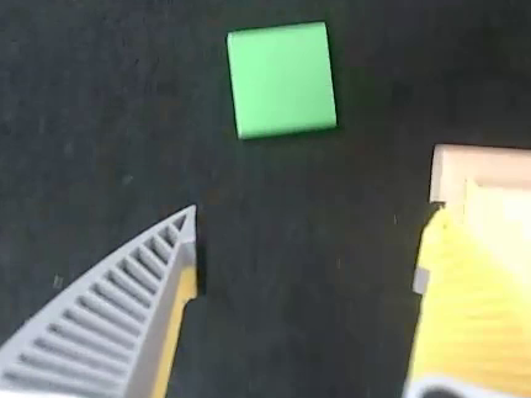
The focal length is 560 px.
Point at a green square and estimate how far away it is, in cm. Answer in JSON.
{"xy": [281, 80], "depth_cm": 19.4}
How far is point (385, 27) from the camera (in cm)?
20.1
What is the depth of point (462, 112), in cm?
20.1
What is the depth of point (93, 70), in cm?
20.1
